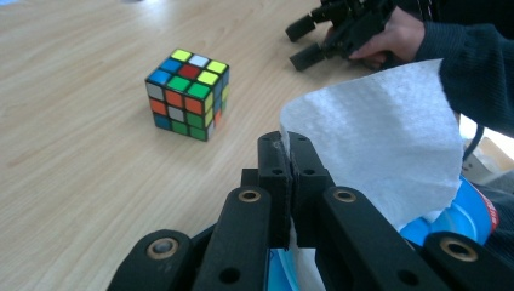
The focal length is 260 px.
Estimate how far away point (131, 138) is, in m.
0.25
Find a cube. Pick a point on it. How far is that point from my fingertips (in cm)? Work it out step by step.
Where the fingertips would meet: pixel (279, 163), depth ≈ 11.4 cm
Cube: pixel (188, 81), depth ≈ 22.8 cm
Ahead = object depth − fingertip depth = 22.8 − 11.4 = 11.4 cm
Right of the fingertips ≈ -6.9 cm
Down from the fingertips ≈ -6.3 cm
Total distance = √(ahead² + right² + down²) = √(11.4² + (-6.9)² + (-6.3)²) = 14.7 cm
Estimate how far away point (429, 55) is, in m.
0.33
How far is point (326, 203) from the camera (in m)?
0.07
